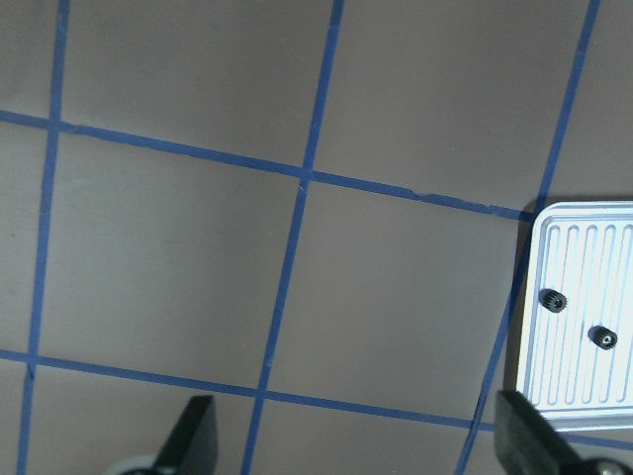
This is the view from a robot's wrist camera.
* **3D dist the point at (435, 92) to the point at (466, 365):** 288 millimetres.
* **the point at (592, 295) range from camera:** 489 millimetres.
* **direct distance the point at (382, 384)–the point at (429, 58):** 336 millimetres.
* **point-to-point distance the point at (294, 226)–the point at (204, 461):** 336 millimetres.
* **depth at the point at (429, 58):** 431 millimetres.
